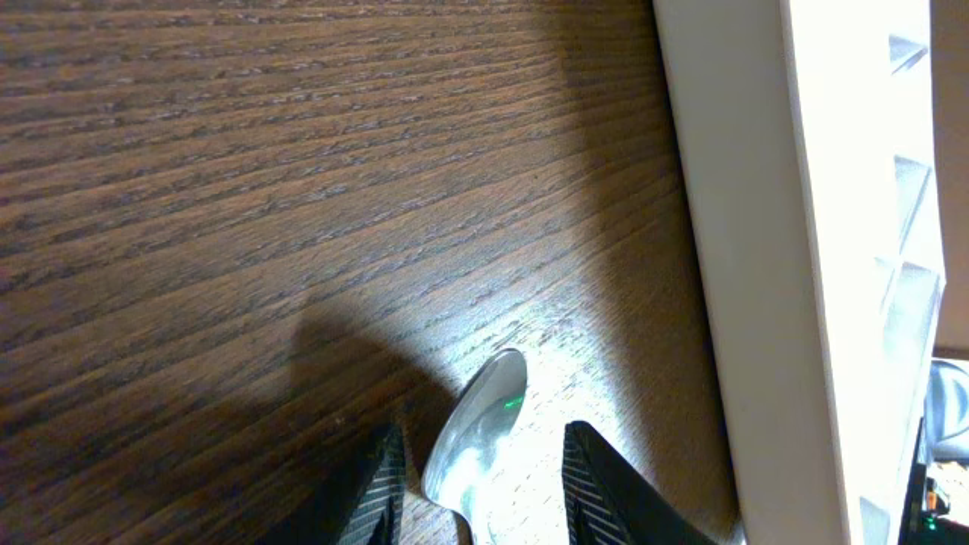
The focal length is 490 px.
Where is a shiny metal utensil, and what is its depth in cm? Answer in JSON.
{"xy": [473, 439], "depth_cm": 10.7}
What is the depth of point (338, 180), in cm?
9.2
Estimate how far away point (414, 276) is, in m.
0.104
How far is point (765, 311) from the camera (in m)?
0.173
